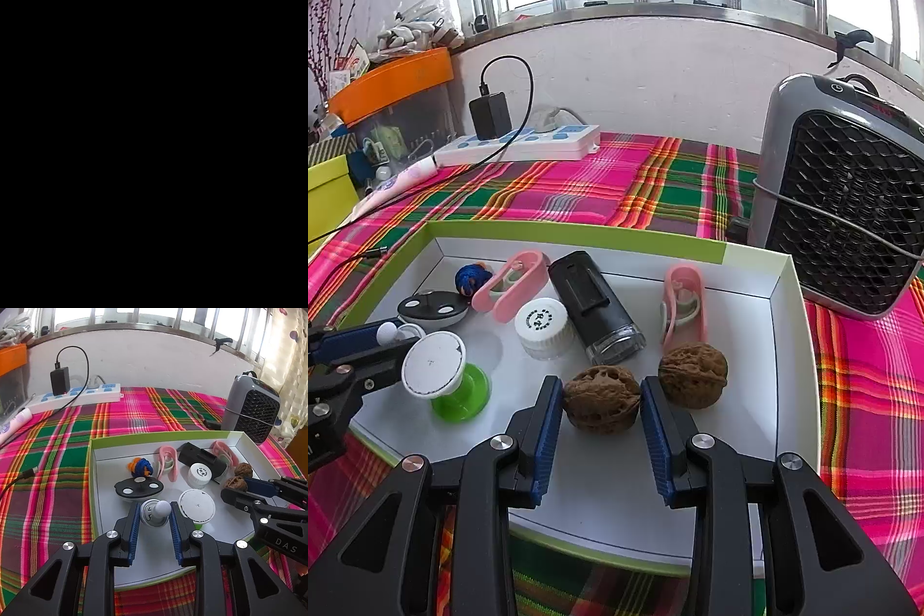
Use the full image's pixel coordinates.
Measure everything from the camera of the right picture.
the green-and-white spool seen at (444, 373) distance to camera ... 11 centimeters
